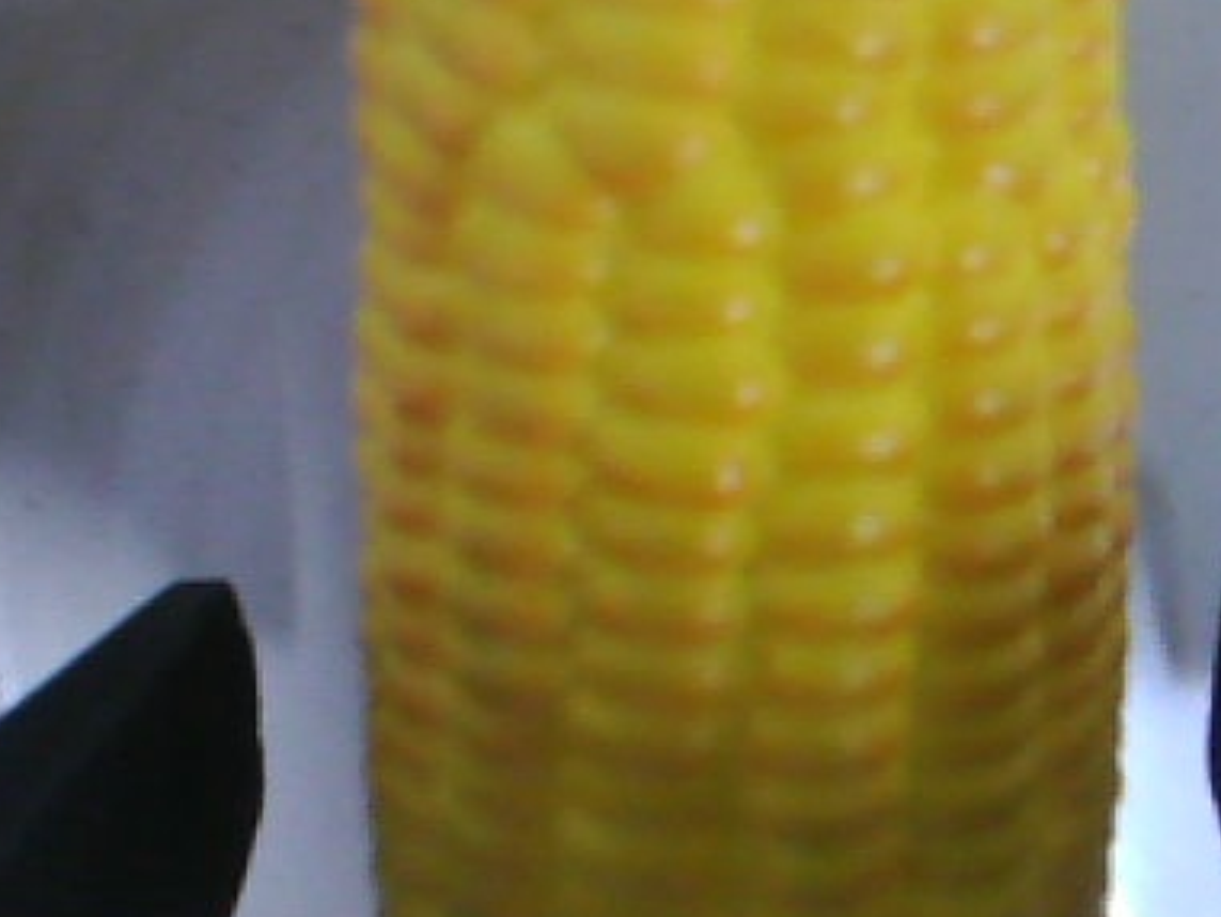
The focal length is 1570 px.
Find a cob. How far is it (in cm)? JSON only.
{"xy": [745, 386], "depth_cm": 7.7}
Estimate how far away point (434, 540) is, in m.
0.08
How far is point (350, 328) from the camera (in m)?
0.12
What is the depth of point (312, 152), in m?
0.12
